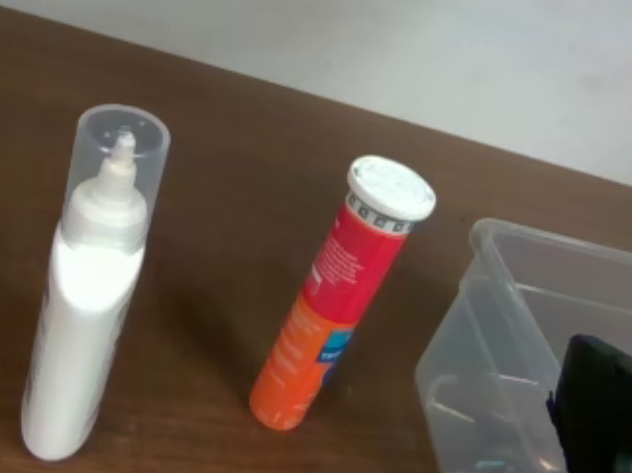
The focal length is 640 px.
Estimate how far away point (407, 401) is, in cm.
33.7
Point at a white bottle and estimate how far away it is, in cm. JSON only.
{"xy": [124, 136], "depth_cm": 20.1}
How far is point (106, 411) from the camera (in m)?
0.276
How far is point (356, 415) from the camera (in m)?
0.318
